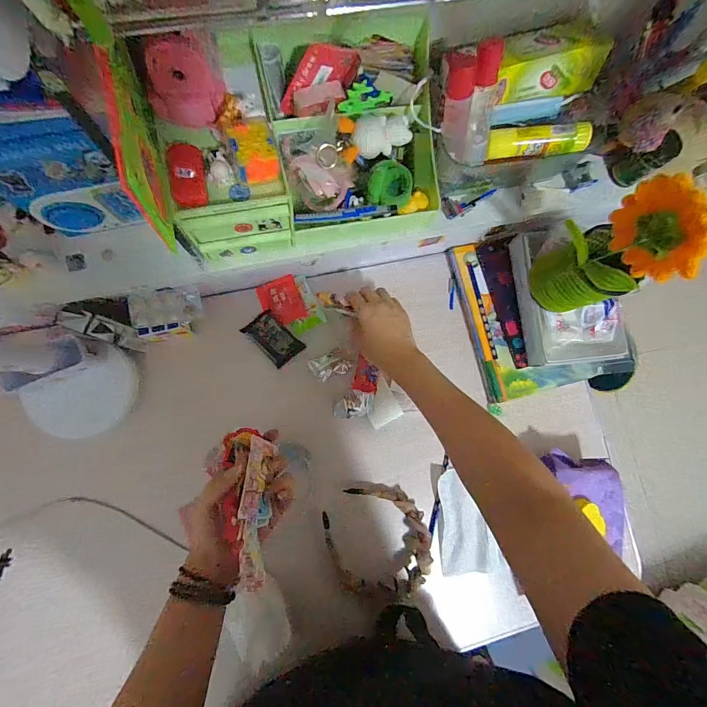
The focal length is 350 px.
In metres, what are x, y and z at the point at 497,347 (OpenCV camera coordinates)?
(0.228, -0.010, 0.556)

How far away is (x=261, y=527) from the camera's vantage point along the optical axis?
1.295 feet

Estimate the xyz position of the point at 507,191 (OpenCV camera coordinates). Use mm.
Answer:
(207, -217, 469)

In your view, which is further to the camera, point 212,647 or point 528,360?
point 528,360

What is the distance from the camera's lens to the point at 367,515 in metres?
0.525

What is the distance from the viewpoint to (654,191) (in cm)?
31.4

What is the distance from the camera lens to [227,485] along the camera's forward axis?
14.14 inches

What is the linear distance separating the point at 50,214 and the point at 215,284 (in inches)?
7.41

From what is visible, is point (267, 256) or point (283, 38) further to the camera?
point (267, 256)

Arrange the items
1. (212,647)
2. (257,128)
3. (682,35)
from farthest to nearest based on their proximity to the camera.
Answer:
1. (682,35)
2. (212,647)
3. (257,128)

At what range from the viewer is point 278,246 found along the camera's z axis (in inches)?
16.68

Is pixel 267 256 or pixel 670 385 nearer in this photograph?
pixel 267 256

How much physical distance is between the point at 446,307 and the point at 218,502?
43.6 cm

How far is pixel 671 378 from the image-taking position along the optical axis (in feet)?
4.974

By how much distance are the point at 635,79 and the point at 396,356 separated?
425 millimetres

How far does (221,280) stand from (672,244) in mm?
503

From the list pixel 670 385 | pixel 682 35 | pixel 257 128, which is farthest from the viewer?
pixel 670 385

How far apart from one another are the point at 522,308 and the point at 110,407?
2.056 ft

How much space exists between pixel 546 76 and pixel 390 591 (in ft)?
2.211

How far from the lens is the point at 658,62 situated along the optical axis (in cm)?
39.1

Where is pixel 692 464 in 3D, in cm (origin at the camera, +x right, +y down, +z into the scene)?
(150.2, 49.2, 154.8)

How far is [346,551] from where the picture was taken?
506 mm

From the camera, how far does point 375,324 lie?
443 millimetres
